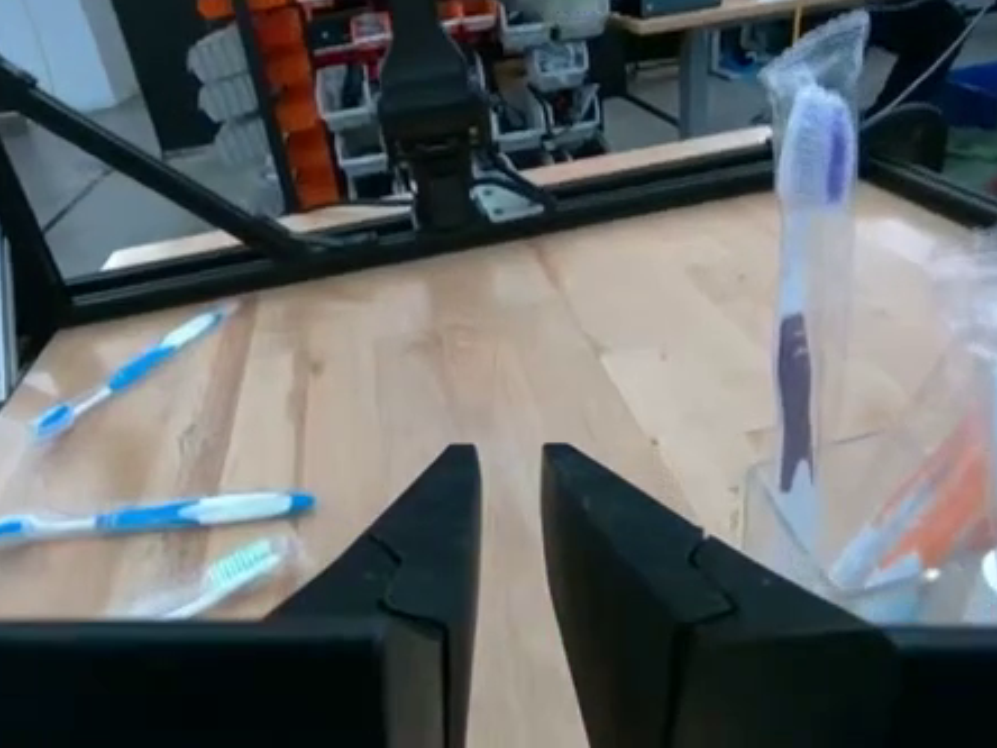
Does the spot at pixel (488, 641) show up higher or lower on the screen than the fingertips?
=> lower
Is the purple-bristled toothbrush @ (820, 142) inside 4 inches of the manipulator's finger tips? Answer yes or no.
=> no
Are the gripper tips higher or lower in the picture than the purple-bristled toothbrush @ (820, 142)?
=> lower
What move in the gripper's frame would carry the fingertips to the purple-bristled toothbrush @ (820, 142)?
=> right 3.5 inches, then up 1.6 inches, then forward 3.9 inches
